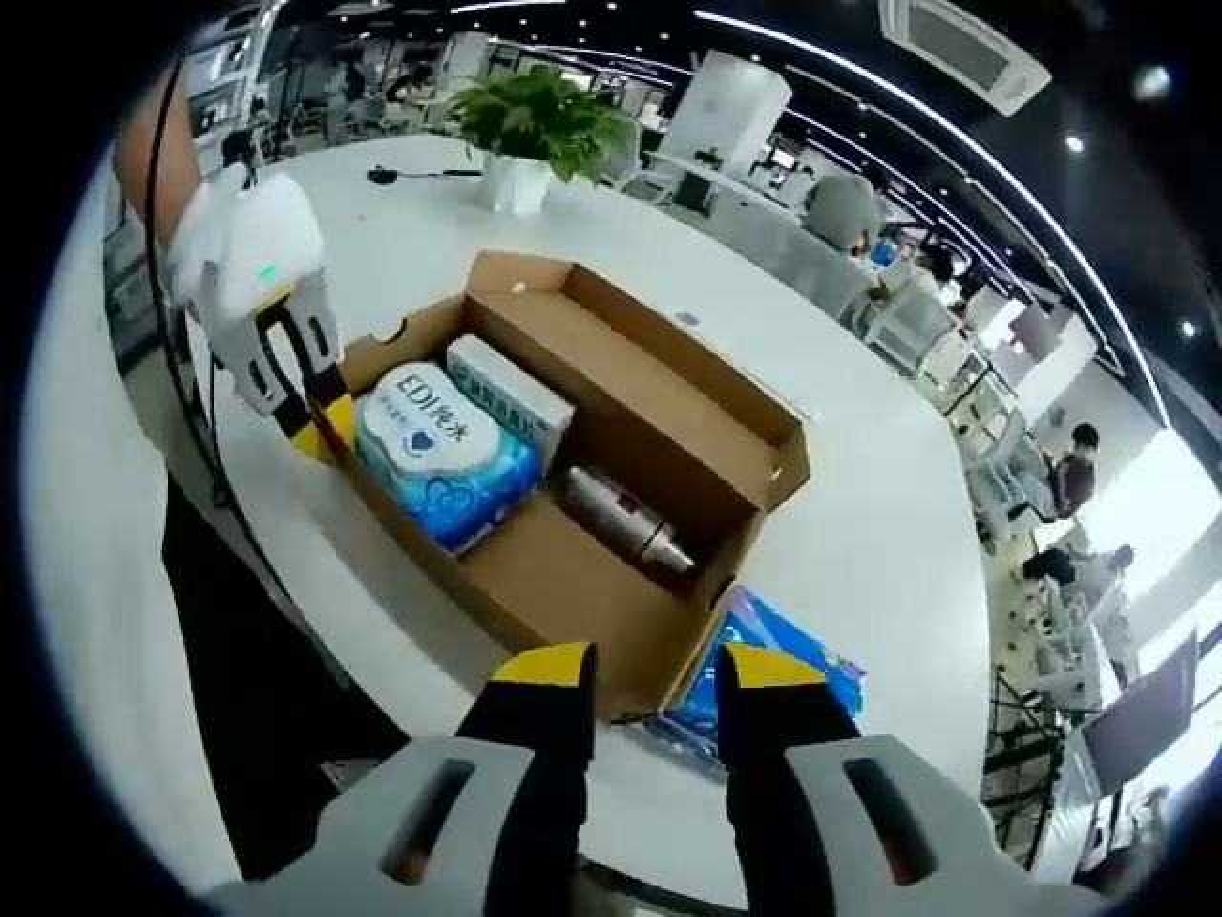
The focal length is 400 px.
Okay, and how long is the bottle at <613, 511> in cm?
11.3
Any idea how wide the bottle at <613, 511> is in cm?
3.5
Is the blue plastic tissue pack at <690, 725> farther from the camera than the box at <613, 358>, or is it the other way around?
box
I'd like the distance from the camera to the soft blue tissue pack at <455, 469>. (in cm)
23.2
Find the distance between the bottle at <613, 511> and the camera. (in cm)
29.4
